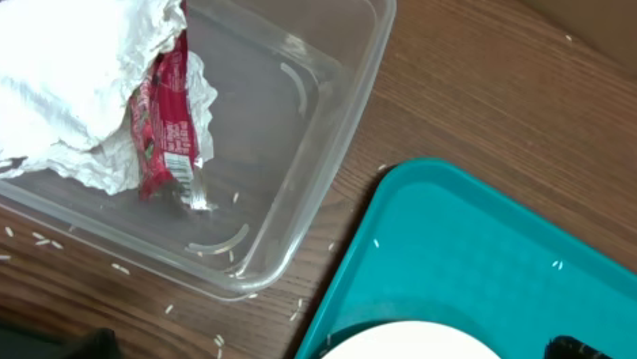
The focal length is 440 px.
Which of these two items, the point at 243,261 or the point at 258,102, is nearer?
the point at 243,261

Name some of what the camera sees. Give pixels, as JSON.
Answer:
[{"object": "clear bin", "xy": [313, 33]}]

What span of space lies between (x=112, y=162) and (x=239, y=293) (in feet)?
0.36

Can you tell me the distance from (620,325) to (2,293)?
17.15 inches

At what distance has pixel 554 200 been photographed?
14.25 inches

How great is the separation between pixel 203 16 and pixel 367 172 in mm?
162

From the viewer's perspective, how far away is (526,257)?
1.107ft

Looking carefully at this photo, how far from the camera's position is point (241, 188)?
29.6 cm

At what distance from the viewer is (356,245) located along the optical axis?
0.965 ft

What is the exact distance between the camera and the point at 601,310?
341mm

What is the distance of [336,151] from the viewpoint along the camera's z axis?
0.28 meters

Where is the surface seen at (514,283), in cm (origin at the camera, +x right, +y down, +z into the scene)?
(15.0, 8.0, 32.9)

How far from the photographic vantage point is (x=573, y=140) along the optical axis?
1.260 feet

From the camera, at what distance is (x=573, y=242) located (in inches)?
13.30

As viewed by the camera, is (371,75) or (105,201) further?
(105,201)

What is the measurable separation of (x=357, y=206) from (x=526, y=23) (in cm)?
25.0

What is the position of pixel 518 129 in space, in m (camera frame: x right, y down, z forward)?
(0.171, -0.042, 0.372)
